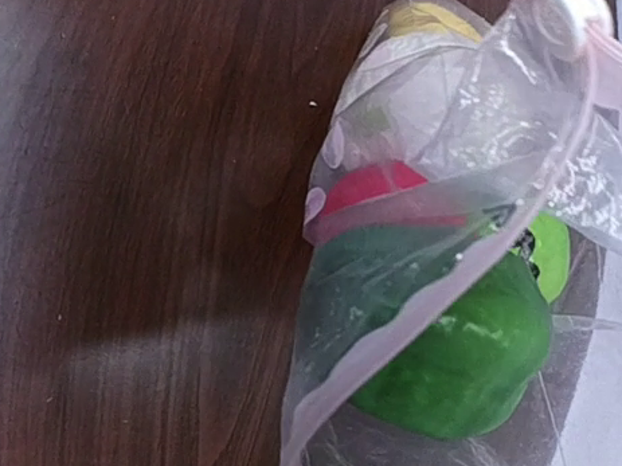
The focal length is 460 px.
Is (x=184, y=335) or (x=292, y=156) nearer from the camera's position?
(x=184, y=335)

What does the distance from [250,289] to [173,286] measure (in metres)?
0.05

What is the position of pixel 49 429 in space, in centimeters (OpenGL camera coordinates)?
(-15.0, -11.2, -21.5)

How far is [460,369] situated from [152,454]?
20.3cm

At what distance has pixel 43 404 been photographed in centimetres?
21.4

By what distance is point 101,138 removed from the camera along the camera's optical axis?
0.23m

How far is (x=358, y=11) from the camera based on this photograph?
0.30 m

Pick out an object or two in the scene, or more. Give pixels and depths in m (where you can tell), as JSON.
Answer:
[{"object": "pepper", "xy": [456, 353], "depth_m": 0.134}, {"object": "ball", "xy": [382, 190]}]

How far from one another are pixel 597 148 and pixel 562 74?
0.86 inches

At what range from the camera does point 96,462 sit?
22.8cm

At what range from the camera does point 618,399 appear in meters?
0.43

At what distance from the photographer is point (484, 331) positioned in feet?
0.43

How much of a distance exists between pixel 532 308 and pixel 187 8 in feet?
0.78

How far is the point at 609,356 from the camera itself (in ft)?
1.50

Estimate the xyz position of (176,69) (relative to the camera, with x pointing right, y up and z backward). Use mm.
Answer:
(-76, 95, -242)

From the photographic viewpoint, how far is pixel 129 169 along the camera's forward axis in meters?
0.23

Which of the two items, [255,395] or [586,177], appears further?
[255,395]

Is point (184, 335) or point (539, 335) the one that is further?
point (184, 335)
